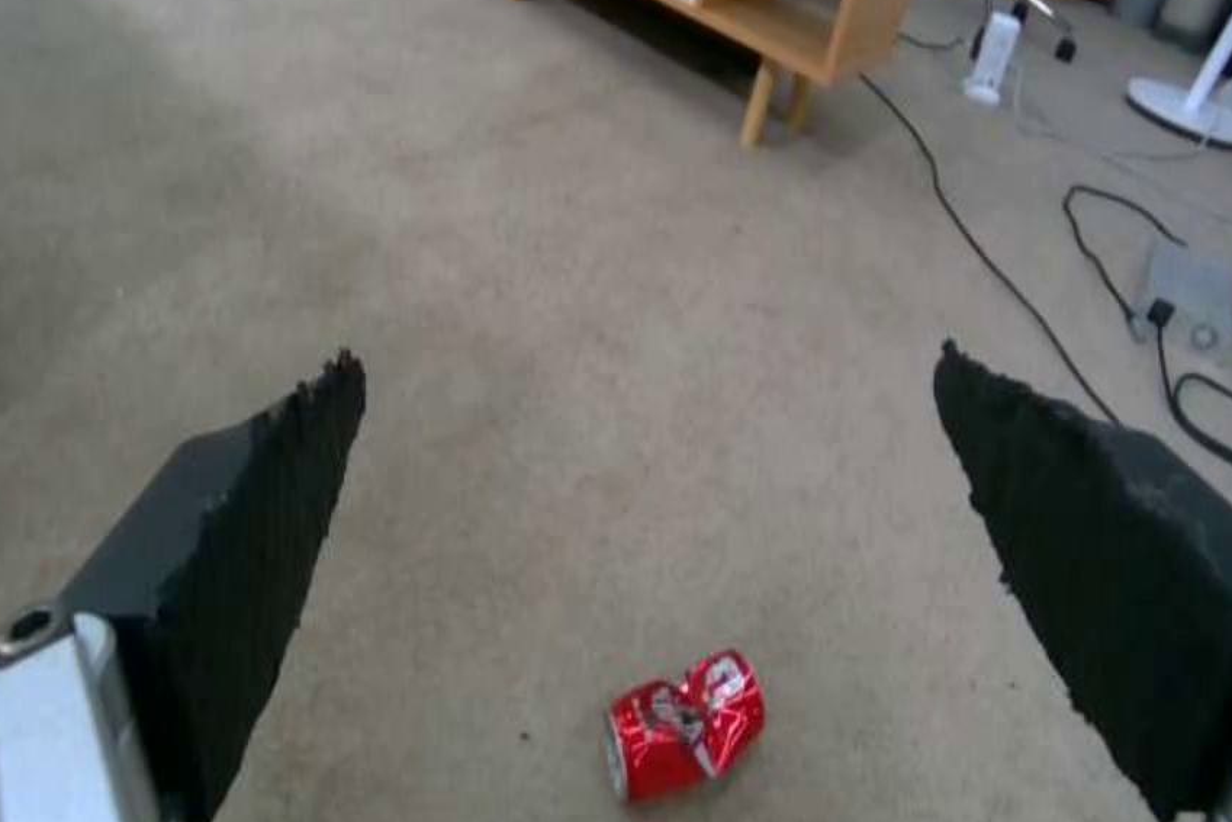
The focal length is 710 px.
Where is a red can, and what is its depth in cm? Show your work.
Location: (685, 741)
Edges: (610, 762), (762, 696)
Apparent size = √((762 − 610)² + (762 − 696)²) = 166 px
Physical size ≈ 12.7 cm
Distance = focal length × physical size / apparent size = 710 × 12.7 / 166 = 54.3 cm
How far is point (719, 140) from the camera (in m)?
1.37
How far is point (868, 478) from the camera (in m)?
0.82
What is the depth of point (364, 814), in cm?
50.6
